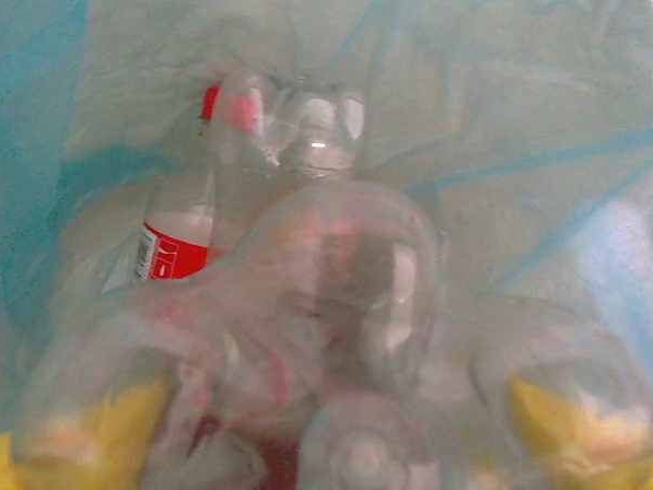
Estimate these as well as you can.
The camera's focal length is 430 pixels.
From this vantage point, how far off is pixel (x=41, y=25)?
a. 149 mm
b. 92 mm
a
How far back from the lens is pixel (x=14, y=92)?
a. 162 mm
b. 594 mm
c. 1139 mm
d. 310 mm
a
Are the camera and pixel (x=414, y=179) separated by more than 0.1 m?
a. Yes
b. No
a
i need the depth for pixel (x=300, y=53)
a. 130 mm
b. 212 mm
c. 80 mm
b
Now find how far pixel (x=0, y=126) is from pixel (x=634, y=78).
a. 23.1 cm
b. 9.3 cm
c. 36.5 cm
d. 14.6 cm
a
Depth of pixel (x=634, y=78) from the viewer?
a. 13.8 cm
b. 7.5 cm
a
